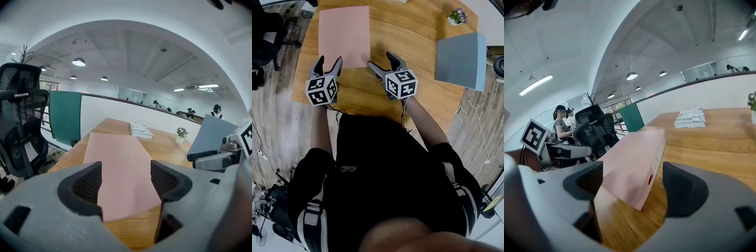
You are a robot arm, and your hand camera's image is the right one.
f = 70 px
- Give me the range from the camera to the pink box at (x=634, y=169).
- 19.1 centimeters
- Judging from the image, how far is point (x=593, y=72) from the pink box at (x=634, y=169)?
- 259.1 centimeters
- Where along the depth axis is point (x=593, y=72), counting from the camera?
- 177.3 centimeters
- What distance is point (x=616, y=157) from the camera at?
- 27.9 centimeters
- If you stretched a string from point (x=574, y=173) straight to point (x=616, y=157), how long would it be?
- 24.7 centimeters
- For this image, determine the depth of point (x=631, y=113).
- 126.6 centimeters
